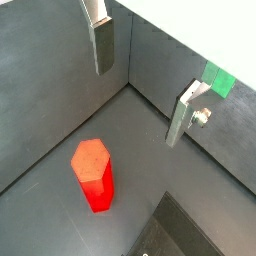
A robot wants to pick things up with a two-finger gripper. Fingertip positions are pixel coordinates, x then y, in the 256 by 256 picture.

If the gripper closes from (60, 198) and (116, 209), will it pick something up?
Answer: No

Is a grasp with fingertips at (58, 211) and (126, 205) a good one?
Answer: No

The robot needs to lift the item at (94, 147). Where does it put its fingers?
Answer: [[70, 185], [117, 161]]

